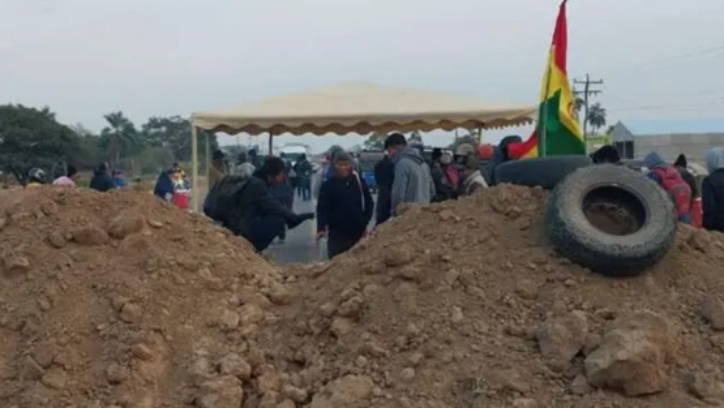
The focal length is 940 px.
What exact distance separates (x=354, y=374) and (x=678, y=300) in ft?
5.39

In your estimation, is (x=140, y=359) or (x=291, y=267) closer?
(x=140, y=359)

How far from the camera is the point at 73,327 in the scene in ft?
15.2

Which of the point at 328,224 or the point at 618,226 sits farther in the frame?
the point at 328,224

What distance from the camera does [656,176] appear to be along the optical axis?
301 inches

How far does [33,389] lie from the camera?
431 centimetres

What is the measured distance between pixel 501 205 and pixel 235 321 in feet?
5.20

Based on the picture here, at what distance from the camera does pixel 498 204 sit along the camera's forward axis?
5.22 meters

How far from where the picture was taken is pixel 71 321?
4676 mm

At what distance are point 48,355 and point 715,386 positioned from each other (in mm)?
3002

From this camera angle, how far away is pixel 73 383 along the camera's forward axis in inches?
171

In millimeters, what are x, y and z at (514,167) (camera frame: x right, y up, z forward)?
(911, 218, 5639)

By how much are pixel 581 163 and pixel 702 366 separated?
158cm

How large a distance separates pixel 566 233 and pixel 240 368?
1.71 metres

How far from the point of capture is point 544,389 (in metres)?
4.01

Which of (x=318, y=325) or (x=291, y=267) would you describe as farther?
(x=291, y=267)

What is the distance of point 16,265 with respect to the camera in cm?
501

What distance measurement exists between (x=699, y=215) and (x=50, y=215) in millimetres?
5288

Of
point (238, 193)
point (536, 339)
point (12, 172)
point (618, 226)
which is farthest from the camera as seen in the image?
point (12, 172)

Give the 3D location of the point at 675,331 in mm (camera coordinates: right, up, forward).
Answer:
(1397, -571, 4214)

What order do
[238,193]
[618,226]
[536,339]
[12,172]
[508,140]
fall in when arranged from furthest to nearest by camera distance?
[12,172] > [508,140] > [238,193] > [618,226] > [536,339]

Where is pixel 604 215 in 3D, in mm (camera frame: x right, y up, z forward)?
(1306, -63, 5084)

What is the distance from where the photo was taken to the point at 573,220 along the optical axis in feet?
15.4
